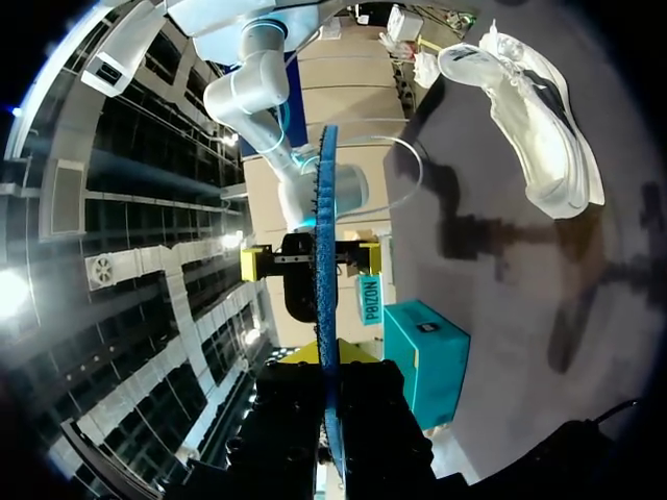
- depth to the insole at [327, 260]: 0.082 metres
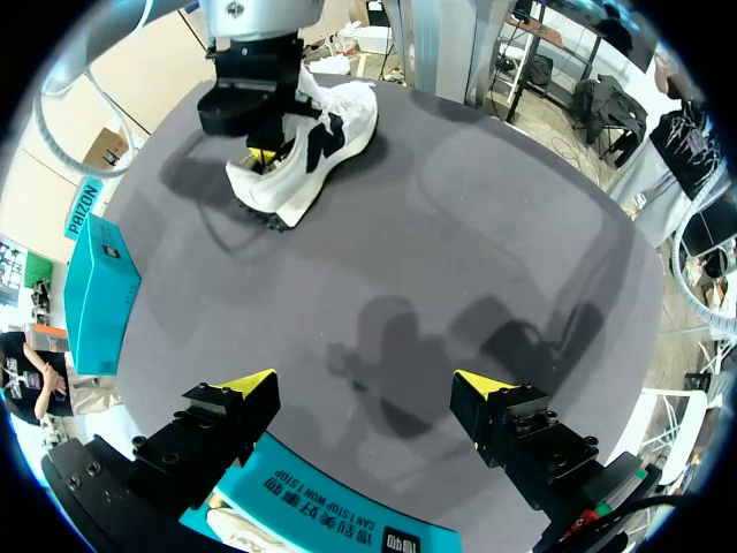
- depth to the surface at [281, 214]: 0.306 metres
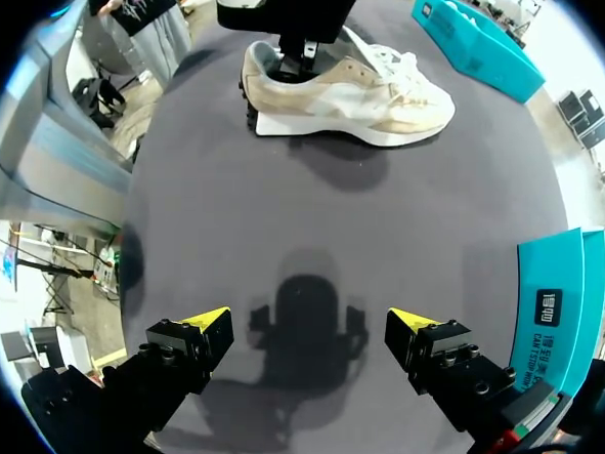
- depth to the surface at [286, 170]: 0.259 metres
